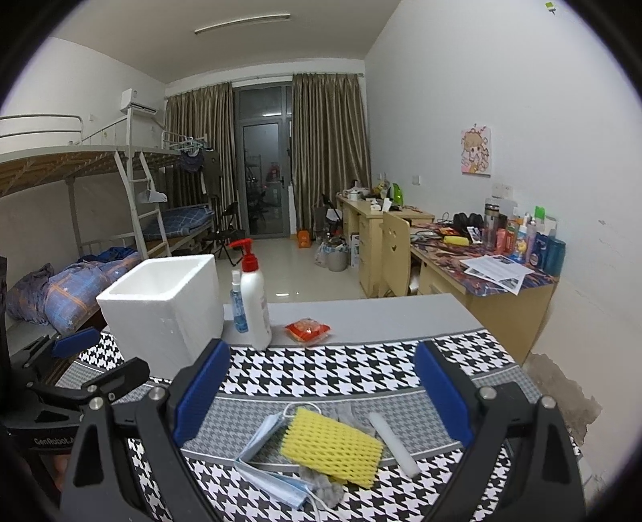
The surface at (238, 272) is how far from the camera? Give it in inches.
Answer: Roughly 17.9 inches.
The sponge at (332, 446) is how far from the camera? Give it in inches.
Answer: Roughly 8.2 inches.
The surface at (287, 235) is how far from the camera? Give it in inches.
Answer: Roughly 161.5 inches.
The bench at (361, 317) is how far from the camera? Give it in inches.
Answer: Roughly 20.7 inches.
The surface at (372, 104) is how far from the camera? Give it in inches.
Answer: Roughly 116.9 inches.
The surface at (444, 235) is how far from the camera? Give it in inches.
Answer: Roughly 45.4 inches.
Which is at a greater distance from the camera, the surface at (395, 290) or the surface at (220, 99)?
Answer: Farther: the surface at (220, 99)
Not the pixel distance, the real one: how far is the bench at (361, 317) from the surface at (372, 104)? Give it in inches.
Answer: It comes to 143.0 inches.
